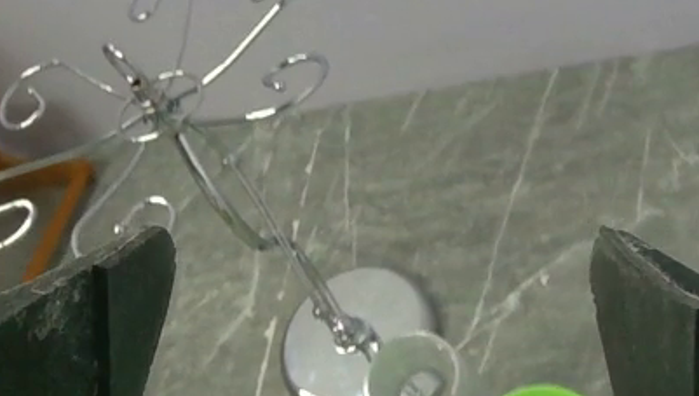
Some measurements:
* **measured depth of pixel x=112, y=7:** 33 inches
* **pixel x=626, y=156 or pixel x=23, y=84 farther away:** pixel x=23, y=84
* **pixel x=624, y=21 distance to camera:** 28 inches
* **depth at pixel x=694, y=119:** 27 inches
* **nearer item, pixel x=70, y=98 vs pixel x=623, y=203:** pixel x=623, y=203
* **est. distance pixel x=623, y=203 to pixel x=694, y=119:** 4 inches
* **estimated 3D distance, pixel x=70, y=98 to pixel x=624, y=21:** 27 inches
